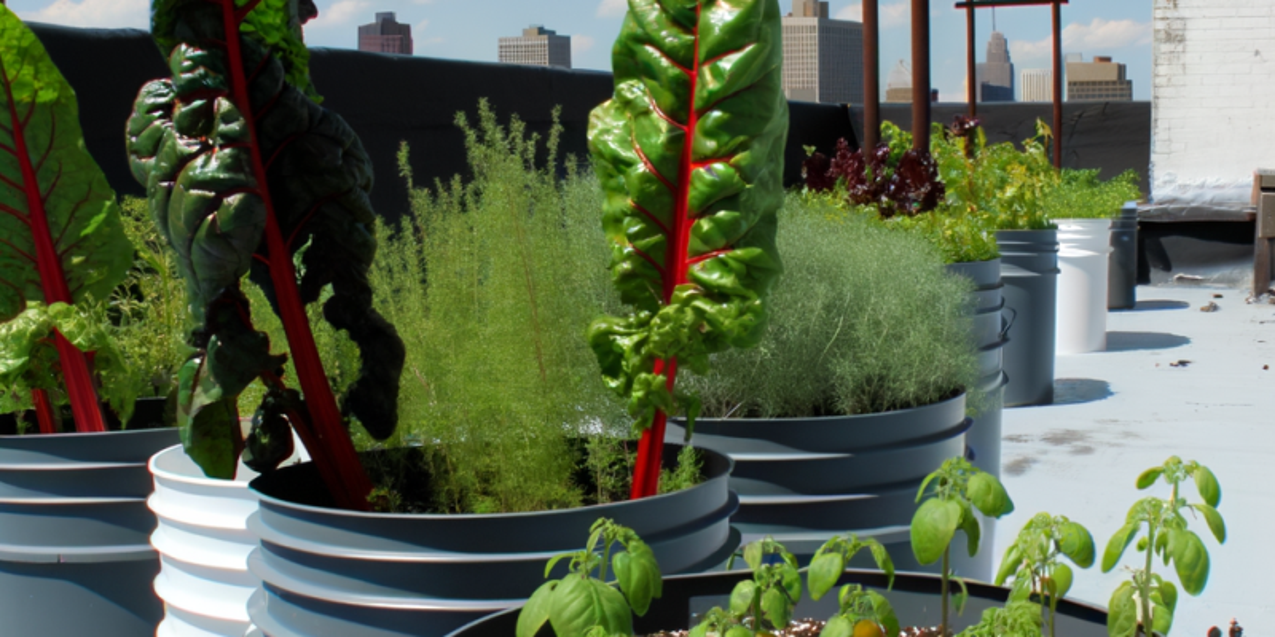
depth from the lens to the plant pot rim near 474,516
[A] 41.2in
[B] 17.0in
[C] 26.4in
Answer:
[A] 41.2in
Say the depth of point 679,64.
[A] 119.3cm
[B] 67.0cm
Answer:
[A] 119.3cm
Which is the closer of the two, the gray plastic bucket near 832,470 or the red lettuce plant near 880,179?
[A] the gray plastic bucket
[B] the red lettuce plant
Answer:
[A] the gray plastic bucket
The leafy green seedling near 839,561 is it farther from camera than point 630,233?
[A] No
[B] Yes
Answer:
[A] No
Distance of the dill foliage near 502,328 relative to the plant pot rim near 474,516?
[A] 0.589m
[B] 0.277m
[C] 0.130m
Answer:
[B] 0.277m
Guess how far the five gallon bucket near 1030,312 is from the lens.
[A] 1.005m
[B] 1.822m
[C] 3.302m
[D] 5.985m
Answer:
[C] 3.302m
